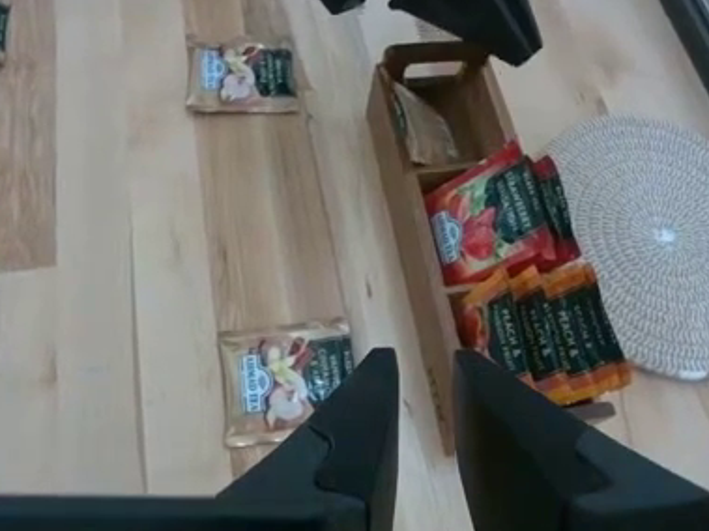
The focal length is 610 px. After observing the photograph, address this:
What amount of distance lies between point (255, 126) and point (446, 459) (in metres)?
0.247

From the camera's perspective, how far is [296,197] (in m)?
0.397

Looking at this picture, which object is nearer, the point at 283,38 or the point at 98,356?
the point at 98,356

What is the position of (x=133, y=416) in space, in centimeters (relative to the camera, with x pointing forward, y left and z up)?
(32.9, 11.9, -8.1)

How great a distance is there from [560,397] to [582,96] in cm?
26.5

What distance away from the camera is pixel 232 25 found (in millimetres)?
450

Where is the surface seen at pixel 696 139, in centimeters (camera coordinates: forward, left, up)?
(44.7, -25.6, 9.5)

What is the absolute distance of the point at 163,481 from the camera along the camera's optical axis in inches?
12.49

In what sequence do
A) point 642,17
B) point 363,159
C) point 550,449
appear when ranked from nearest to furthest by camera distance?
1. point 550,449
2. point 363,159
3. point 642,17

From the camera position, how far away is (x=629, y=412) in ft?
1.189

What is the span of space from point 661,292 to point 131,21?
41.2 cm

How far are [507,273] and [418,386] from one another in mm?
85

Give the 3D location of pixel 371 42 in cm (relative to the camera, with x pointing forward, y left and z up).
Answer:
(46.0, -1.3, 16.9)

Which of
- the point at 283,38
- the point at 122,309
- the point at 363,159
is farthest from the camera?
the point at 283,38

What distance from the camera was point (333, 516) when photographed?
39mm

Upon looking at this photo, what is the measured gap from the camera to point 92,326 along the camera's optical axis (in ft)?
1.136

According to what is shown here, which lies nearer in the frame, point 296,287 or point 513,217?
point 513,217

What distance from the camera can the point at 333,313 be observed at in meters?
0.367

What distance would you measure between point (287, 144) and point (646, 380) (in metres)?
0.276

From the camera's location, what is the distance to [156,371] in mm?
340

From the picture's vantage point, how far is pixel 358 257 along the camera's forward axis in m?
0.385

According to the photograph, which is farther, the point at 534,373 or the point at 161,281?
the point at 161,281

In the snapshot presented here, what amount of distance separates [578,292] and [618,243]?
108 mm
